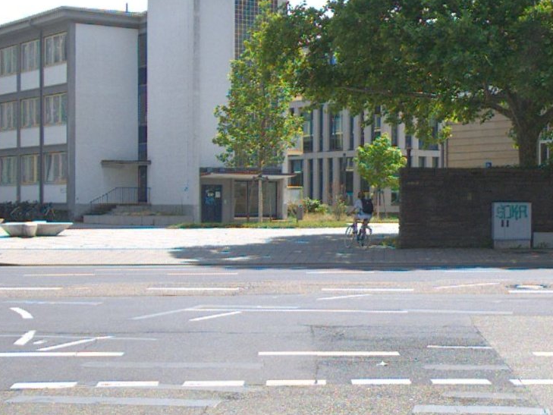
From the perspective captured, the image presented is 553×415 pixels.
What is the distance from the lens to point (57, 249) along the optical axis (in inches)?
1450

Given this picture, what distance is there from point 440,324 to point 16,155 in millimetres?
63868

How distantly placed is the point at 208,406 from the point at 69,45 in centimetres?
6248

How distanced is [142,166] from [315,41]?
33349 millimetres

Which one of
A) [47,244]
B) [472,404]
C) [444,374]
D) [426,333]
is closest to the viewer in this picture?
[472,404]

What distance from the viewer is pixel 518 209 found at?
120 feet

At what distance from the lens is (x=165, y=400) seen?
9.39 m

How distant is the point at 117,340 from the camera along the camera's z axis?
13465mm

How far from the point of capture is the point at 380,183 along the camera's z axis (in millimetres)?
79583

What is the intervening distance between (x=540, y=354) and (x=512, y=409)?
3338 millimetres

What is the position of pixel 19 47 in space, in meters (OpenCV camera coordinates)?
(-15.43, -9.20, 75.90)

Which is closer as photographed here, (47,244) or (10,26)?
(47,244)

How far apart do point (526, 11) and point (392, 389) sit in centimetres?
2351

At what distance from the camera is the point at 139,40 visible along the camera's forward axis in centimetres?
7194

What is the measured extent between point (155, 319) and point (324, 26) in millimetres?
24052

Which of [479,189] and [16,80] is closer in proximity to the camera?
[479,189]

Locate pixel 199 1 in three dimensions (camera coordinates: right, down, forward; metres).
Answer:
(-4.10, -10.53, 66.19)

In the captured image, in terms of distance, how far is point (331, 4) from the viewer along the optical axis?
1565 inches

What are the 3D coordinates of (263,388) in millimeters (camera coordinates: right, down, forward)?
(-101, 1396, 9958)

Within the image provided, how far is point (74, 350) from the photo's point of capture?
1260 centimetres

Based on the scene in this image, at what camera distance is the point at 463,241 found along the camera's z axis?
121ft

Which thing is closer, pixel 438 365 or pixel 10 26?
pixel 438 365

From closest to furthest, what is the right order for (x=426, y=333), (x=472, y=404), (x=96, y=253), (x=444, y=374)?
(x=472, y=404)
(x=444, y=374)
(x=426, y=333)
(x=96, y=253)
